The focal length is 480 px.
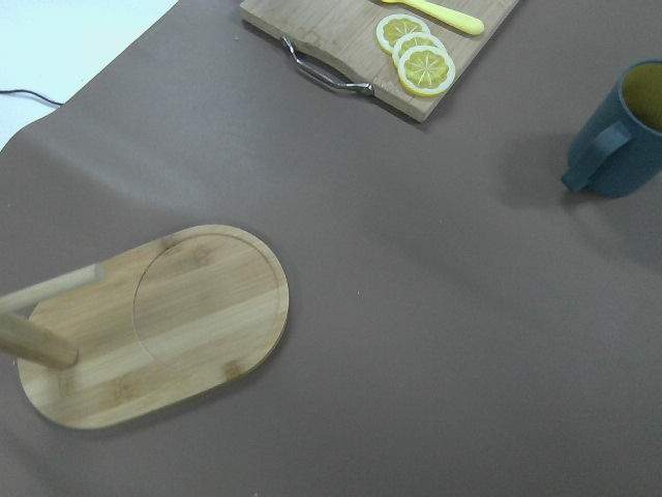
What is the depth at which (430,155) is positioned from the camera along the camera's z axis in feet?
1.541

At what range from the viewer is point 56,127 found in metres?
0.469

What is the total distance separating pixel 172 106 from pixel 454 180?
0.952 ft

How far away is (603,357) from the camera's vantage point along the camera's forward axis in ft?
1.302

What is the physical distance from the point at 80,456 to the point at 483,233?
0.376 meters

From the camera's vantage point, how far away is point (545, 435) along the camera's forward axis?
14.63 inches

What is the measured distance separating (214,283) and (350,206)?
14.0 cm

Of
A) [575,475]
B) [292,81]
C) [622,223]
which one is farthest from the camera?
[292,81]

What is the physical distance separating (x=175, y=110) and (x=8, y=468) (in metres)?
0.339

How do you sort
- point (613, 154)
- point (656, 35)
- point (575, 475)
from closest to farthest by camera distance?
point (575, 475) → point (613, 154) → point (656, 35)

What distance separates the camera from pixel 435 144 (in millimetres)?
475

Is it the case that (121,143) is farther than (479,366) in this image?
Yes

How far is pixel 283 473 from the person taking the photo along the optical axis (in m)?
0.357

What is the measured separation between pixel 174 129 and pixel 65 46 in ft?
0.999

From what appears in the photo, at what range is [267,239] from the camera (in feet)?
1.412

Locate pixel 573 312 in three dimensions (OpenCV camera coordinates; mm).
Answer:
(207, 52, 411)

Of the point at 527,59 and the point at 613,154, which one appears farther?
the point at 527,59

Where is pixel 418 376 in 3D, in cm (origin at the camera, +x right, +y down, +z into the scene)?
(7.0, 10.0, 38.7)

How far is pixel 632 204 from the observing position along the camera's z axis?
45.4 centimetres

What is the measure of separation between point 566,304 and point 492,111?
208 mm

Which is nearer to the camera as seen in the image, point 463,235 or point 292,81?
point 463,235

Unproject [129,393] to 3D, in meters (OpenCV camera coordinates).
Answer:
(-0.155, 0.109, 0.369)

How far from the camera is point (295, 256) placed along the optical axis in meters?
0.425
